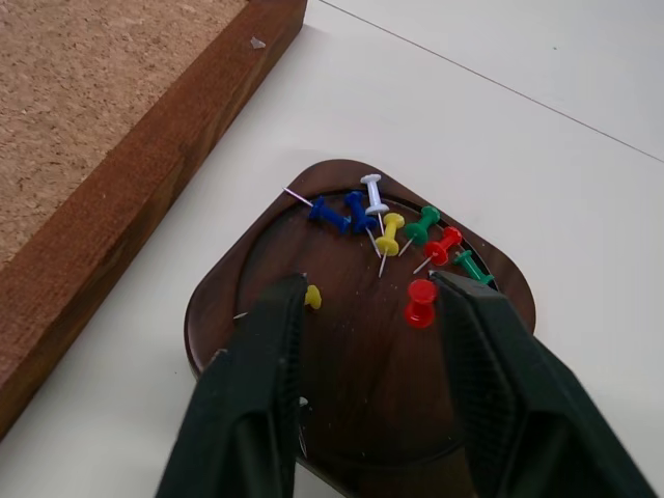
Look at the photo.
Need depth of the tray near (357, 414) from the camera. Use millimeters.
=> Estimated at 112 mm.
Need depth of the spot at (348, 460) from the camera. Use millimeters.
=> Estimated at 106 mm.
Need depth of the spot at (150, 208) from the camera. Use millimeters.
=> Estimated at 119 mm.
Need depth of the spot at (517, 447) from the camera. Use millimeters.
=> Estimated at 61 mm.
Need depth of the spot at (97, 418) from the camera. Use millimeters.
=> Estimated at 97 mm.
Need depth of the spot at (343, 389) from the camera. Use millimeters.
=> Estimated at 114 mm.
